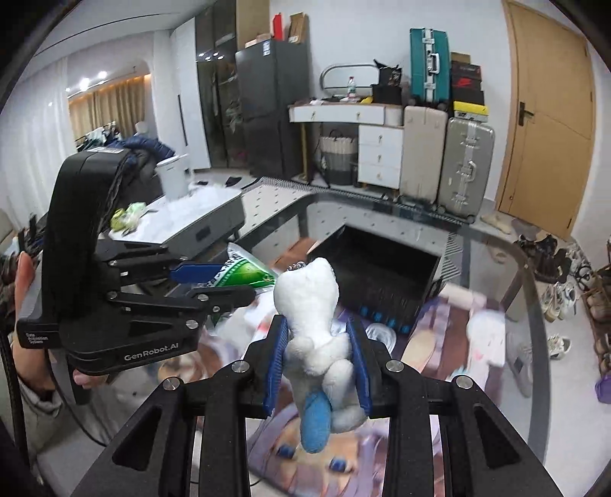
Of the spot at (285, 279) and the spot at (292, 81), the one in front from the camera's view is the spot at (285, 279).
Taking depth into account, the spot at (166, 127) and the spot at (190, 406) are 383.0 cm apart.
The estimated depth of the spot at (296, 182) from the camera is 211.1 cm.
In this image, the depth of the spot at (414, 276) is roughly 33.4 cm.
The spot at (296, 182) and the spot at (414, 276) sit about 197.6 cm from each other.
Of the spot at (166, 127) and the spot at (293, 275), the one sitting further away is the spot at (166, 127).
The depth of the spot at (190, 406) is 6.2 cm.
